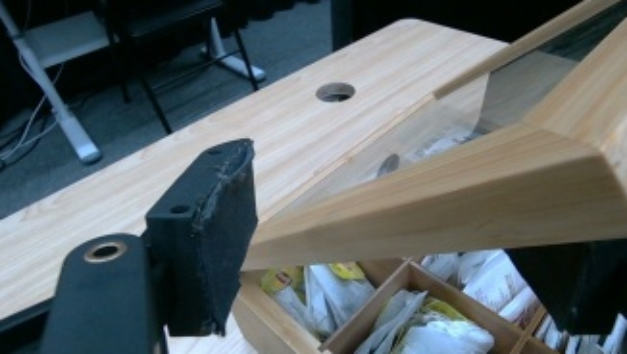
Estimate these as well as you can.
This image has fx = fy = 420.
(1) What's nearer the camera in this picture, the spot at (x=570, y=339) or the spot at (x=100, y=89)?
Solution: The spot at (x=570, y=339).
(2) Tell me the distance from the viewpoint to the spot at (x=237, y=14).
Solution: 2.59 m.
(3) What's the z-distance of the spot at (x=135, y=287) from the camera?
Solution: 0.07 m.
(4) Tell me whether the spot at (x=606, y=266) is closer to the camera than the spot at (x=120, y=97). Yes or no?
Solution: Yes.
(5) how far away is the spot at (x=93, y=37) from the camera in this shot
Solution: 1.80 m.
(6) What's the as-the-crow-flies distance from the spot at (x=100, y=89) to the spot at (x=606, y=266)?
Solution: 2.36 m.
